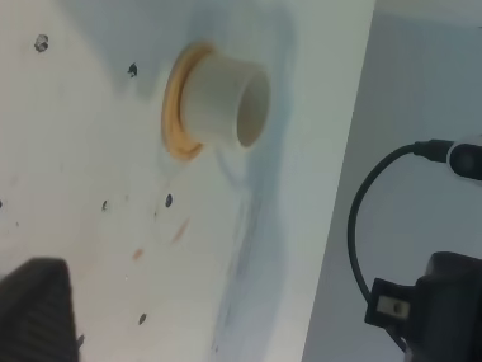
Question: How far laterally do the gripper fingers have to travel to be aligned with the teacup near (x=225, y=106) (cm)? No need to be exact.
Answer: Left: 6 cm

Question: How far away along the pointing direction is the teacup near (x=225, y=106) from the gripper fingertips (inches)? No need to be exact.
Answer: 12 in

